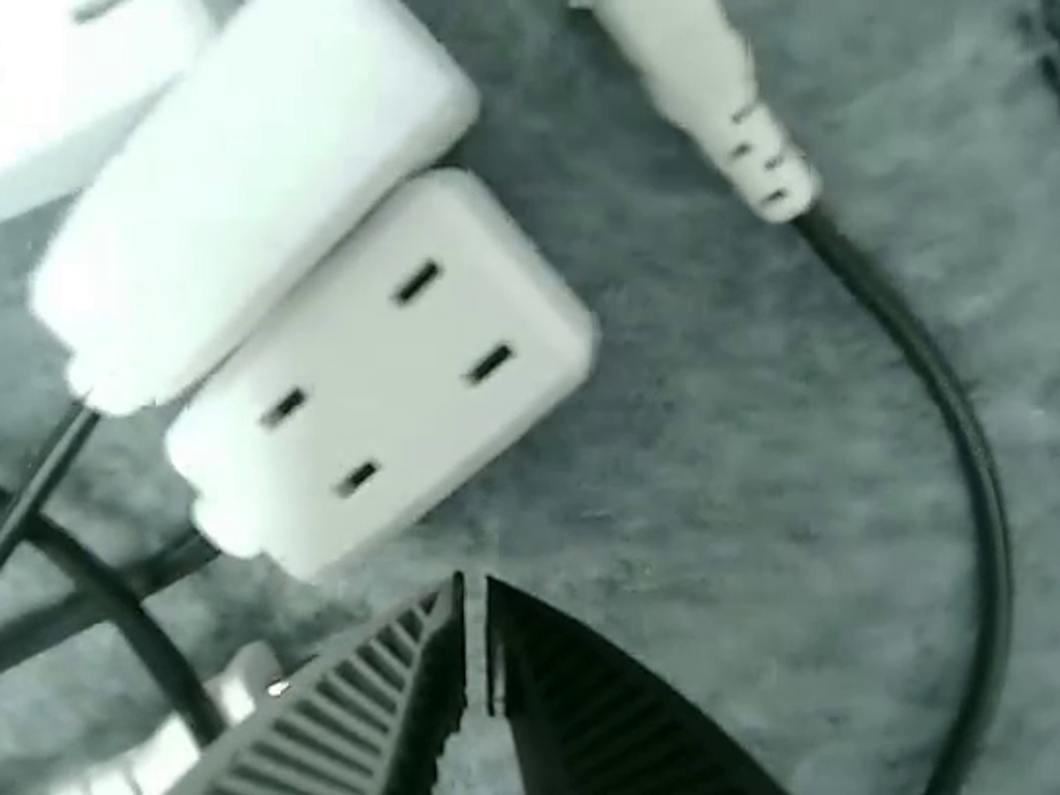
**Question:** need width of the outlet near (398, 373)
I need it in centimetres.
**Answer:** 2.8 centimetres

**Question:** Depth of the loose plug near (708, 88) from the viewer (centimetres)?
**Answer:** 9.2 centimetres

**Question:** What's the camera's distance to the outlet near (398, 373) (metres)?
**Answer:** 0.095 metres

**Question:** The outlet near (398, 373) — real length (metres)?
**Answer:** 0.050 metres

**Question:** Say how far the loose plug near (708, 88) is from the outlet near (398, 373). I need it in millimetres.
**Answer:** 44 millimetres

